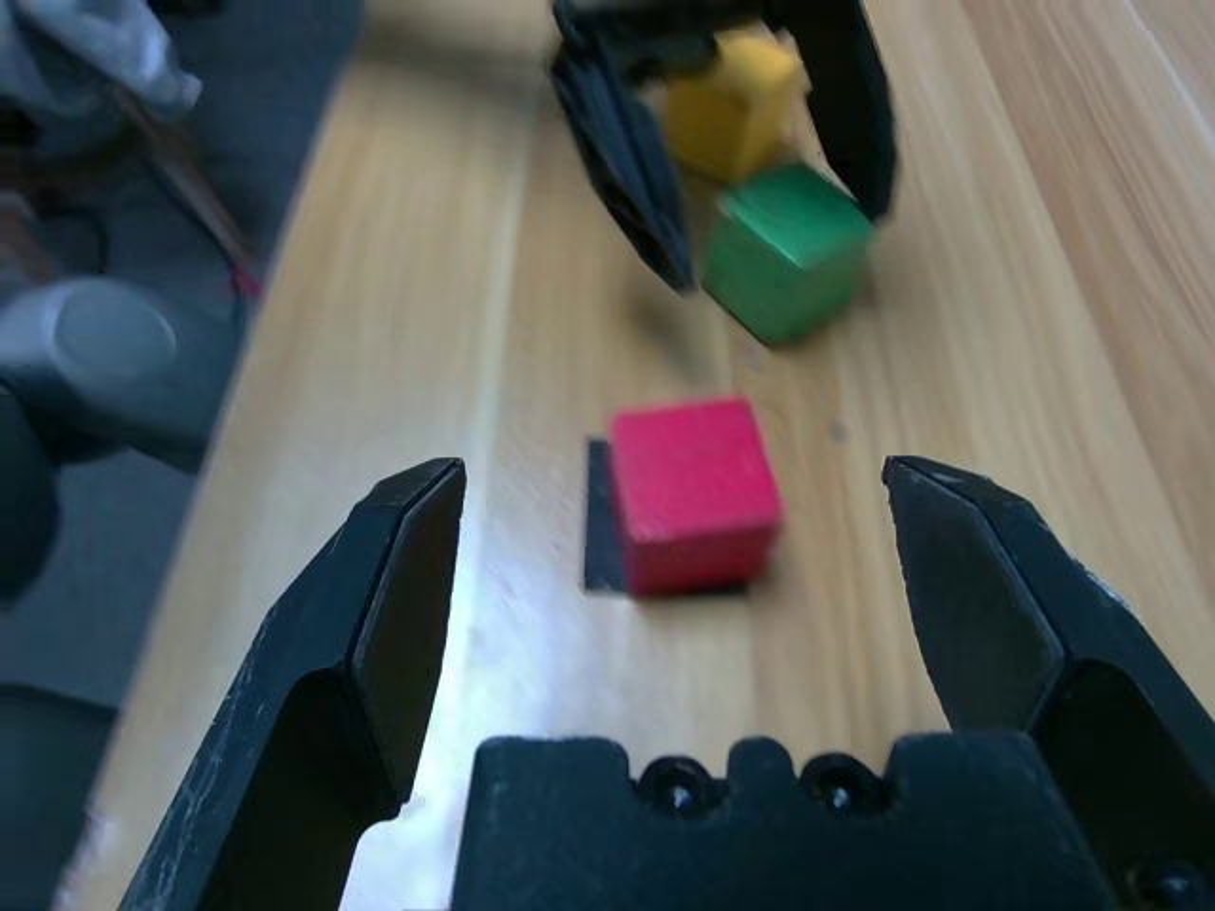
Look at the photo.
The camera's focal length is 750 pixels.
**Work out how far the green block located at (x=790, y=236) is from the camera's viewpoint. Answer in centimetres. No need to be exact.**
25 cm.

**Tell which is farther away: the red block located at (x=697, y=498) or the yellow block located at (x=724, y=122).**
The yellow block.

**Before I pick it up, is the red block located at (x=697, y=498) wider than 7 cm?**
No.

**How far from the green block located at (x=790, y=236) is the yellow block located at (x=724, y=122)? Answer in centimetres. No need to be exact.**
9 cm.

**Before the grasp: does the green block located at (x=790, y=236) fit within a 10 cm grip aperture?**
Yes.

